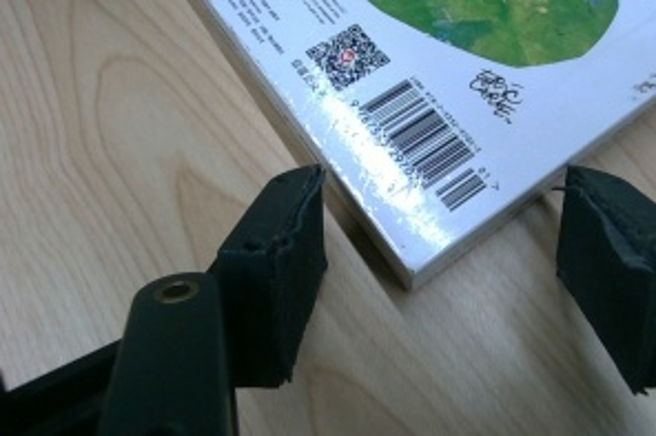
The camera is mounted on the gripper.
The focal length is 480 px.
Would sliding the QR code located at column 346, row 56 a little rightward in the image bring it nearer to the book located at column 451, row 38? yes
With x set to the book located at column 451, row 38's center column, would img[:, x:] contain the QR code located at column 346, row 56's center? no
